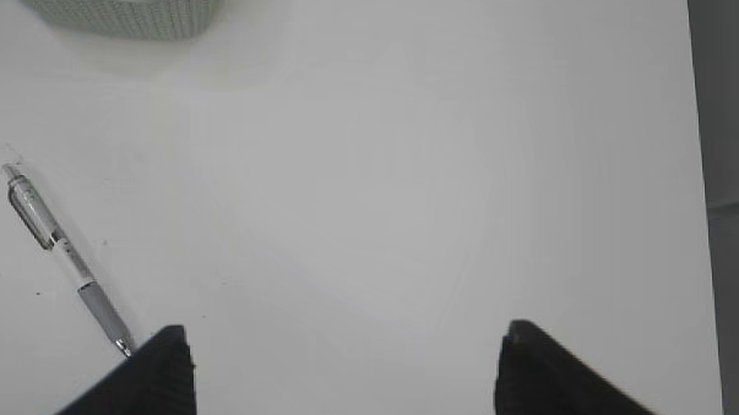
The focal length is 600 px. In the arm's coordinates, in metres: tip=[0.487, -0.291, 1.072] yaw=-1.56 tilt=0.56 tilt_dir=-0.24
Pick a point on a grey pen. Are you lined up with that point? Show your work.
Grey pen: pixel (26, 201)
Going straight down, the gripper lands at: (270, 300)
Gap right in the image ≈ -0.153 m
Gap up in the image ≈ 0.066 m
Image right, in the arm's axes = (cos(yaw), sin(yaw)) = (cos(-1.56), sin(-1.56)) = (0.011, -1.000)
Image up, in the arm's axes = (-sin(yaw), cos(yaw)) = (1.000, 0.011)
Move = gap right × image right + gap up × image up = -0.153 × (0.011, -1.000) + 0.066 × (1.000, 0.011) = (0.064, 0.154) m
New position = tip + move = (0.487, -0.291) + (0.064, 0.154) = (0.551, -0.137) m
Distance to move = √(0.064² + 0.154²) = 0.167 m
Lined up (within 0.02 m)? 0.167 ≥ 0.02, so no
